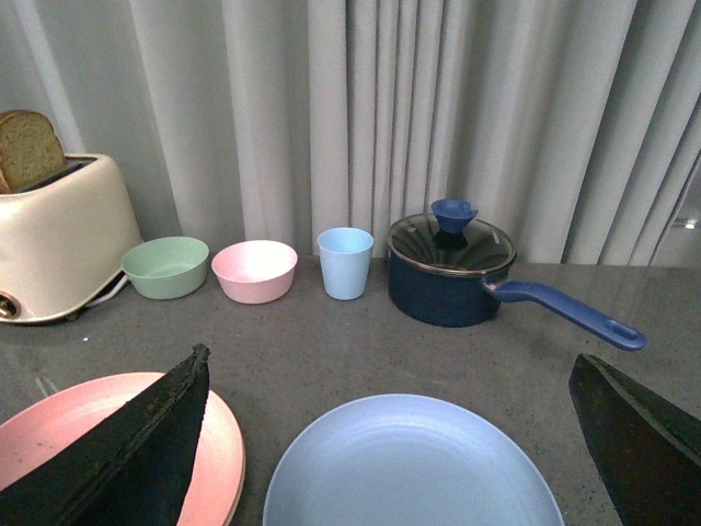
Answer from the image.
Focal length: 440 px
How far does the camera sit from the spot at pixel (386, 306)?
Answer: 0.597m
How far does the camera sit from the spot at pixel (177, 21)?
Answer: 0.564m
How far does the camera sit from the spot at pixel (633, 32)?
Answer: 0.556m
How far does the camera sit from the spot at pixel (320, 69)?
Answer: 0.561m
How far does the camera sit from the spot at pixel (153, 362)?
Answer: 0.494m
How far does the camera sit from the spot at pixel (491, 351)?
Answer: 0.522m
